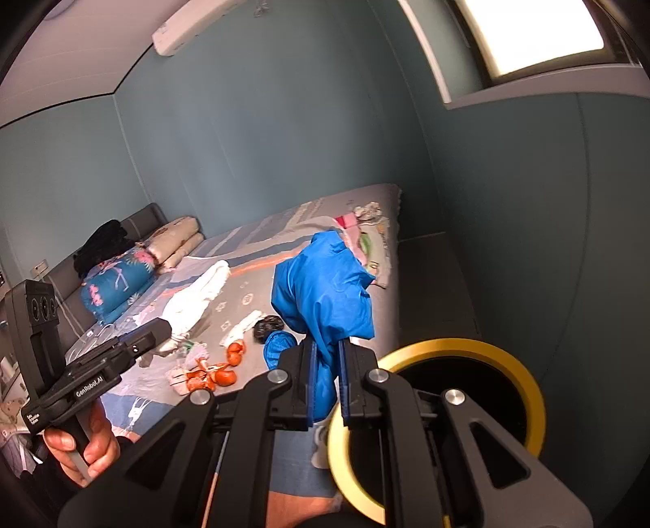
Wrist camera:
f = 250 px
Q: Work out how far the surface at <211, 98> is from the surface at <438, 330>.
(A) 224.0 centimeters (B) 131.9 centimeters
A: (A)
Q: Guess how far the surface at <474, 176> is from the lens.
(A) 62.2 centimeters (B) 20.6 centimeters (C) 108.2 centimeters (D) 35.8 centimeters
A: (A)
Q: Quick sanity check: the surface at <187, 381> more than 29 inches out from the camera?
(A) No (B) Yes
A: (A)
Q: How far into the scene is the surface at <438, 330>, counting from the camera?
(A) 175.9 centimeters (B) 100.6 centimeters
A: (B)
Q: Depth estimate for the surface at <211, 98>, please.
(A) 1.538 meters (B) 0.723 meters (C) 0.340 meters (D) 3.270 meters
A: (A)
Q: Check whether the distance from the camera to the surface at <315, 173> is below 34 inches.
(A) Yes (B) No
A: (B)
